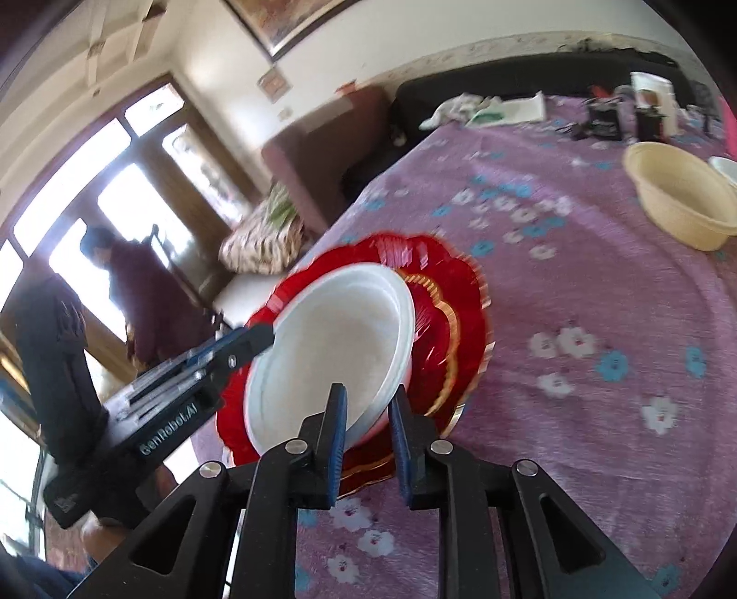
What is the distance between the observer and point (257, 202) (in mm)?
3050

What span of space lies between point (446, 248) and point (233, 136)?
3446 mm

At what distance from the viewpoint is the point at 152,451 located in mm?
80

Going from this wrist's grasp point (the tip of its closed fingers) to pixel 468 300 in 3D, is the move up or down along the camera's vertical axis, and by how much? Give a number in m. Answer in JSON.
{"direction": "up", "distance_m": 0.047}

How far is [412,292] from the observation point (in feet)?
0.653

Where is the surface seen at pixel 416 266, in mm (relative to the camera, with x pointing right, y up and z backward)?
(38, 38, -201)

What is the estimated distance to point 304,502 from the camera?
63mm

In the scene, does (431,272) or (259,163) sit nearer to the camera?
(431,272)

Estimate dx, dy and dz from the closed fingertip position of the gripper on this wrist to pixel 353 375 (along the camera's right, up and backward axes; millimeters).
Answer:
(-8, 3, -36)

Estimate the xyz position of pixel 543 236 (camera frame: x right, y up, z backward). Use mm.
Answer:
(156, 71, -203)

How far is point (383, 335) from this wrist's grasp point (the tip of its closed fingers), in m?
0.044

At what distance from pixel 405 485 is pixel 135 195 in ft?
10.793

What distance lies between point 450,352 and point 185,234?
321.5 centimetres

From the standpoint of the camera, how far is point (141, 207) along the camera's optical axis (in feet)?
6.790

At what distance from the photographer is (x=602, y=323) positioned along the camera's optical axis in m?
0.134

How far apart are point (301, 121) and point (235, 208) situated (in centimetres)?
214.2

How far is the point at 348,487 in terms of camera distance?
0.374 ft

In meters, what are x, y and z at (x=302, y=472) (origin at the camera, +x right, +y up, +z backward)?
(-0.017, -0.044, -0.070)

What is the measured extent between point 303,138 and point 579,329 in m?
1.388

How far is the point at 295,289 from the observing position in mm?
252

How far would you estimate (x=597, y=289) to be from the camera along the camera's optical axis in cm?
14.8

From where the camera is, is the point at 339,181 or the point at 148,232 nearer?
the point at 148,232

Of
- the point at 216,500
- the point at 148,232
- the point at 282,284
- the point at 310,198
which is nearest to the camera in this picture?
the point at 216,500

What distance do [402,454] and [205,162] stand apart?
3.508 metres

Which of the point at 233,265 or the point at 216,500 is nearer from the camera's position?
the point at 216,500

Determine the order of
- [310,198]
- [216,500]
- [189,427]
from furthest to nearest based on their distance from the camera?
[310,198] → [189,427] → [216,500]

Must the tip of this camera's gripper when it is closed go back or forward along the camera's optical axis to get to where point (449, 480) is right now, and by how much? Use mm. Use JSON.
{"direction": "back", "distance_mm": 67}
